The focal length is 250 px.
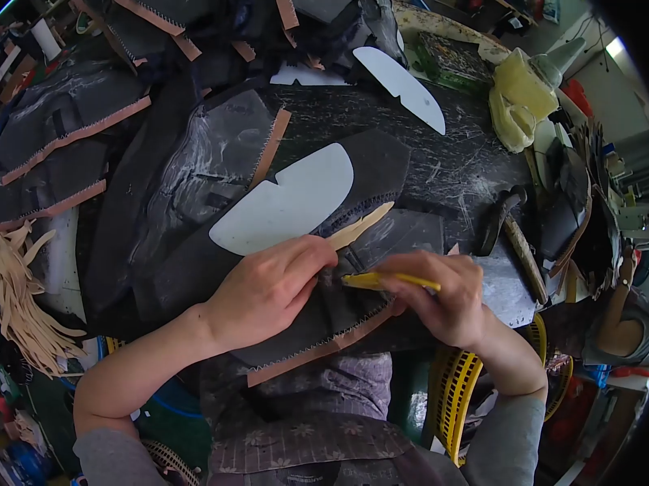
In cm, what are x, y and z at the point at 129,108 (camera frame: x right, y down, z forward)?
(-26.5, -19.4, 23.1)

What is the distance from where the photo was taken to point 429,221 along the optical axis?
0.911ft

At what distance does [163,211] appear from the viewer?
0.229m

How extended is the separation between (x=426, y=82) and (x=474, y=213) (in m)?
0.224

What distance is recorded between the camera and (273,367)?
23.9cm

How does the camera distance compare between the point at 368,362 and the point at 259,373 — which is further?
the point at 368,362

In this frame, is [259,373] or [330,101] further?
[330,101]

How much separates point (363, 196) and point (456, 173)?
161 millimetres

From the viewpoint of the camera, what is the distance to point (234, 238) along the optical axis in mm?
231

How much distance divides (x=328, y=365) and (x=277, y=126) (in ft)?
1.183

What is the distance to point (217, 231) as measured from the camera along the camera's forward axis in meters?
0.227

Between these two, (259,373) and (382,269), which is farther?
(259,373)

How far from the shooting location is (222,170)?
0.255 m

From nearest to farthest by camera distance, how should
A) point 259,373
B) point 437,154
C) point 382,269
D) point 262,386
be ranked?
point 382,269
point 259,373
point 437,154
point 262,386

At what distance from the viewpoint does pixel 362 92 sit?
0.297 meters

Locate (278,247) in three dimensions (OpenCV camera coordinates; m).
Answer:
(-0.037, 0.004, 0.198)

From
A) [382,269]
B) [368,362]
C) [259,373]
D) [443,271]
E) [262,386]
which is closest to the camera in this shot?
[443,271]

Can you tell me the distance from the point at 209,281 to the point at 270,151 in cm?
16.0

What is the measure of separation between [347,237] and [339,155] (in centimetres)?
9.2

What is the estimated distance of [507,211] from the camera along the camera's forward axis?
11.43 inches

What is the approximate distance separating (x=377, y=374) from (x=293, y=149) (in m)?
0.397

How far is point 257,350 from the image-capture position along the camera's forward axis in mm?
235

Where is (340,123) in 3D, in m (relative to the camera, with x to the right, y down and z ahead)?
(0.023, -0.150, 0.288)
